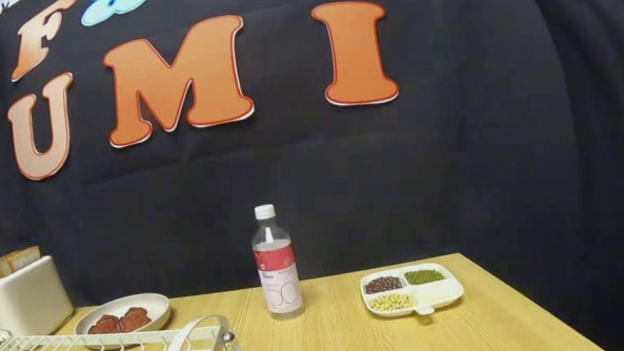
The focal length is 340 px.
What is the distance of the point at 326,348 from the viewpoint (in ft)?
1.21

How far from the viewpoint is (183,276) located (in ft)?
2.37

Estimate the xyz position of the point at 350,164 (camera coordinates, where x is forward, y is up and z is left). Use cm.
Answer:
(70.5, 2.7, -7.9)

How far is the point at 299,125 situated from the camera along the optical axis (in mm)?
704

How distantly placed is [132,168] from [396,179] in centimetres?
58.4

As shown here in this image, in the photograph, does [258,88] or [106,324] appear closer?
[106,324]

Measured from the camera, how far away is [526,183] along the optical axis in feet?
2.14

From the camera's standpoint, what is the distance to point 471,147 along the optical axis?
689 millimetres

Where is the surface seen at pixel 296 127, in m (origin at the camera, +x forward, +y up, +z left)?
(0.704, 0.114, 0.032)

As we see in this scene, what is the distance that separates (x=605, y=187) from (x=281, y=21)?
811mm

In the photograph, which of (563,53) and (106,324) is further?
(563,53)

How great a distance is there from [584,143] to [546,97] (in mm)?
144

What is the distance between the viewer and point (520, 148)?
2.148ft

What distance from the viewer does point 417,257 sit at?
27.87 inches

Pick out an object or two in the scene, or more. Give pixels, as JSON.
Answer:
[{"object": "clear bottle", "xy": [277, 263]}, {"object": "white toaster", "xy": [22, 297]}]

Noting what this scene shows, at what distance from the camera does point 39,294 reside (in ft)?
1.62

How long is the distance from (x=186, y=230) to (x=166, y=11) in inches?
24.45
